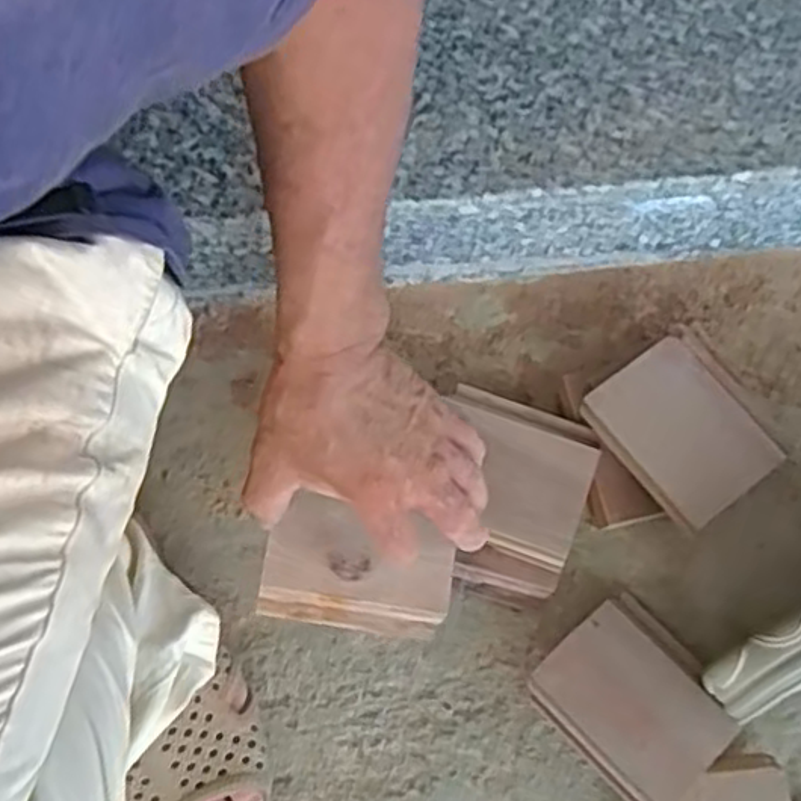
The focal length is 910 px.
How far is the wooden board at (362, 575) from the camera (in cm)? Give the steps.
Edge pixels: (264, 552), (452, 583)
True size ≈ 11.6 cm
Apparent size = √((452 - 264)² + (583 - 552)²) = 191 px
Distance from the camera = focal length × true size / apparent size = 910 × 11.6 / 191 = 55.3 cm
